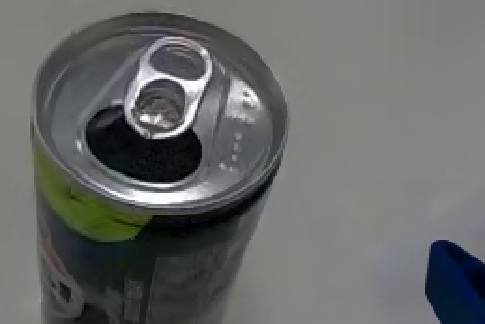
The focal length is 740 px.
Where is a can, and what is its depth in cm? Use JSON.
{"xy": [158, 210], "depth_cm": 13.5}
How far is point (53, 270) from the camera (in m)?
0.170
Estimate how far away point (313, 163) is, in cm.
26.9
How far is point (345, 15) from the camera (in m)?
0.325
